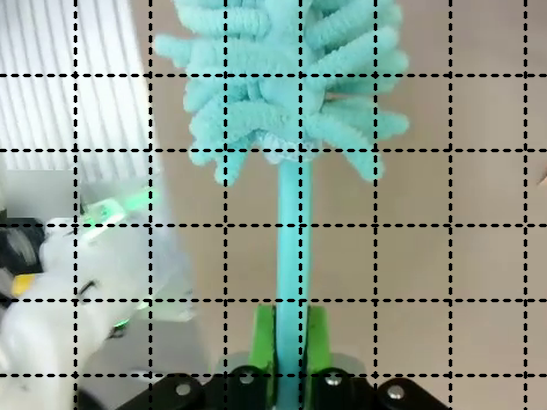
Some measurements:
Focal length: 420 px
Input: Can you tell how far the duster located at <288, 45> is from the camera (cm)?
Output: 10.0 cm.
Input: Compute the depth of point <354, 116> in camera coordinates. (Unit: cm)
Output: 11.1 cm.
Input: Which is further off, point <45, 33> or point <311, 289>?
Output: Point <45, 33>.
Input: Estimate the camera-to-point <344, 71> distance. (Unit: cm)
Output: 10.0 cm.
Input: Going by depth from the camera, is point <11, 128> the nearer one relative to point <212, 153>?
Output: No.
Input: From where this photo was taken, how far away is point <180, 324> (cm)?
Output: 162.7 cm.
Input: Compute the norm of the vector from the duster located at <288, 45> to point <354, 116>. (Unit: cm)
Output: 2.7 cm.
